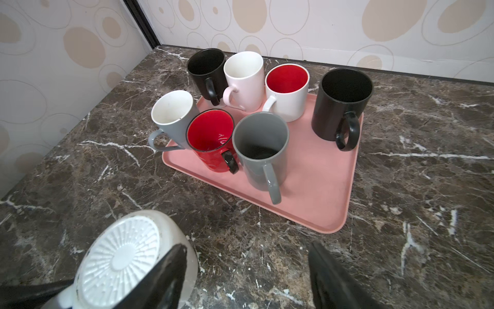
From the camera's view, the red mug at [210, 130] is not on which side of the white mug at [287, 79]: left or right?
right
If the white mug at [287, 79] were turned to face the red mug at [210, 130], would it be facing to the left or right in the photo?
left
